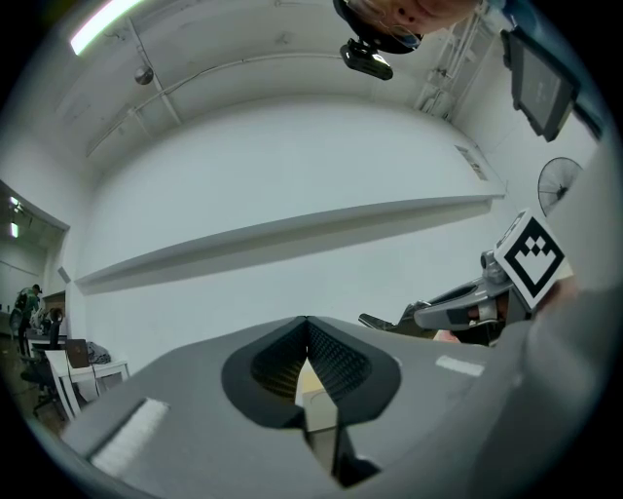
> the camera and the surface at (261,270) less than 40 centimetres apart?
No.
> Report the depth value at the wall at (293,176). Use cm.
Roughly 82.6 centimetres.
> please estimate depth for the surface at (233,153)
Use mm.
Roughly 891 millimetres.
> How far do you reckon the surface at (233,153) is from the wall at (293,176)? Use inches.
Roughly 21.2 inches.
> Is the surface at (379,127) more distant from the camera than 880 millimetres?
Yes.
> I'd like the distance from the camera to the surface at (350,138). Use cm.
Roughly 99.9 centimetres.
